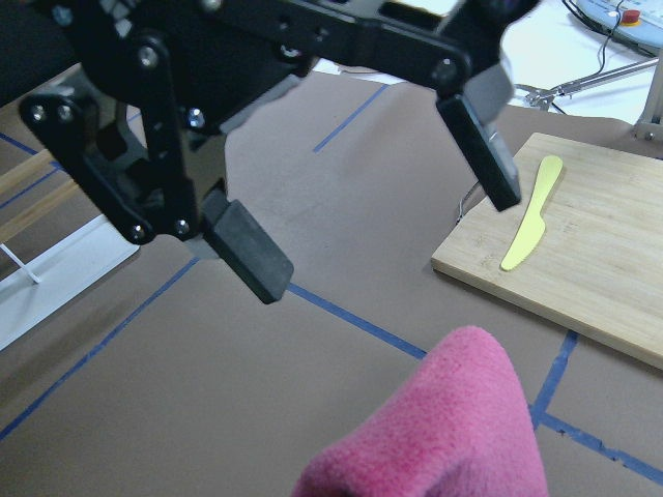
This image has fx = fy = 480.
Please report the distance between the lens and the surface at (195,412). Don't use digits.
Forty-four centimetres.
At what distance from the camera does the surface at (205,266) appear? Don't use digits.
Fifty-seven centimetres.
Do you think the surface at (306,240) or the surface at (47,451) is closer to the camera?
The surface at (47,451).
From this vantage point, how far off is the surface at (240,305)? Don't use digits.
Fifty-one centimetres.
